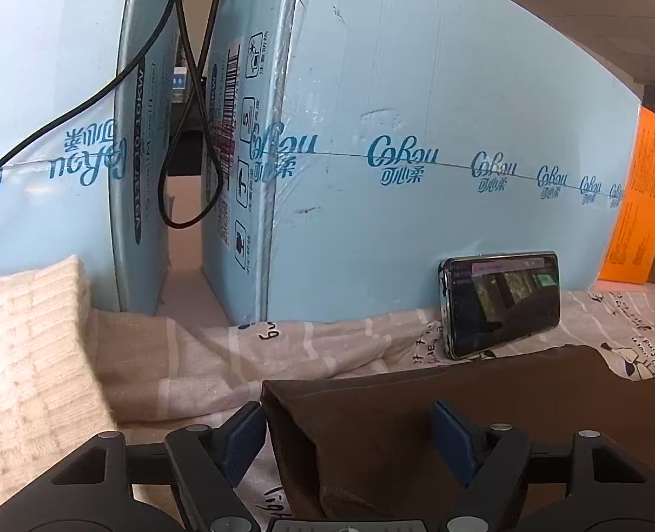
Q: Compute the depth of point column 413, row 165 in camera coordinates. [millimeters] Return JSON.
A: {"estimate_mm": 245}
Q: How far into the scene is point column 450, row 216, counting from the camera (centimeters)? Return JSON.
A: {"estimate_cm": 27.6}
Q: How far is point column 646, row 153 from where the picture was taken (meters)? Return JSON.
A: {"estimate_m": 0.458}
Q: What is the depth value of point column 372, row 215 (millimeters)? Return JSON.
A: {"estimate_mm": 246}
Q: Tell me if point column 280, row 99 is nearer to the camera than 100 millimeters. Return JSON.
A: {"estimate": false}
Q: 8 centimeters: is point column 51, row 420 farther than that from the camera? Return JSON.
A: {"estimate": true}
